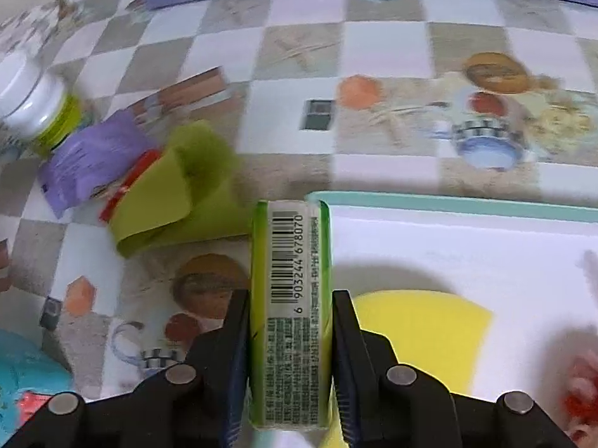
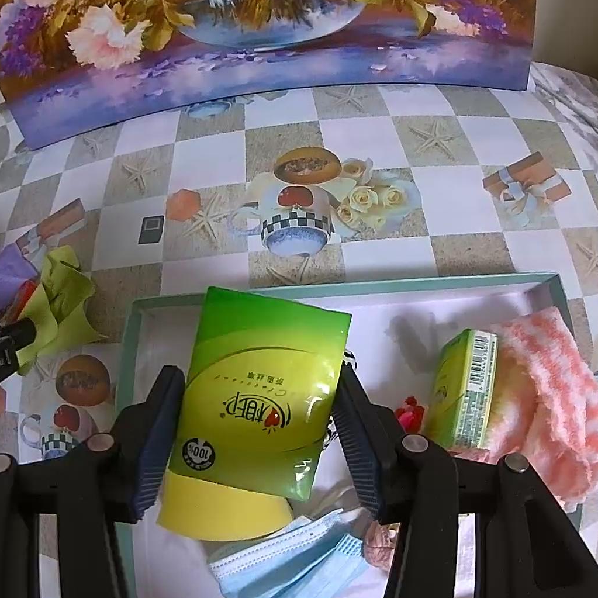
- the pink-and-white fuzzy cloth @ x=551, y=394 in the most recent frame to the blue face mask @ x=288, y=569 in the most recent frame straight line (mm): 174
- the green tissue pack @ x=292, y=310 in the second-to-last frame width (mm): 21
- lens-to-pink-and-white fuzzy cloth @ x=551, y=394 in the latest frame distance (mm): 132
